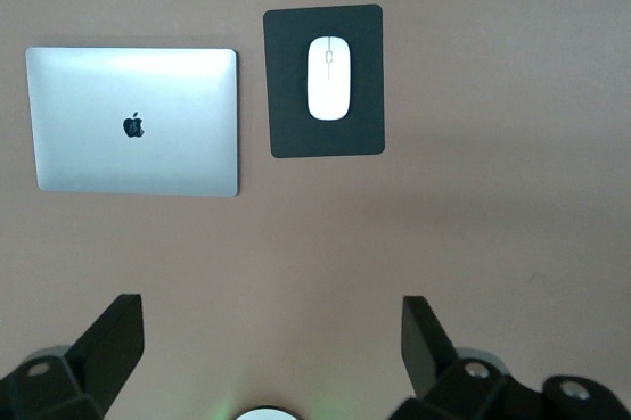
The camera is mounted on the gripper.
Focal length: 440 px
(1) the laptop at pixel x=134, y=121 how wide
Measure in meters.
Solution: 0.212 m.
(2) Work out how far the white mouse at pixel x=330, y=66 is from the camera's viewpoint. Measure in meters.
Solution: 0.611 m.
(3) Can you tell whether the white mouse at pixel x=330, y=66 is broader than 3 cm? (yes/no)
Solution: Yes.
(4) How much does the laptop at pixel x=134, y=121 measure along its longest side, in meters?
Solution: 0.304 m.
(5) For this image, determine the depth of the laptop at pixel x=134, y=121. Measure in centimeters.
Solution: 64.0 cm.
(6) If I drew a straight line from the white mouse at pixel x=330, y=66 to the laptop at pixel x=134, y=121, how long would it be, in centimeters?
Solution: 29.3 cm.
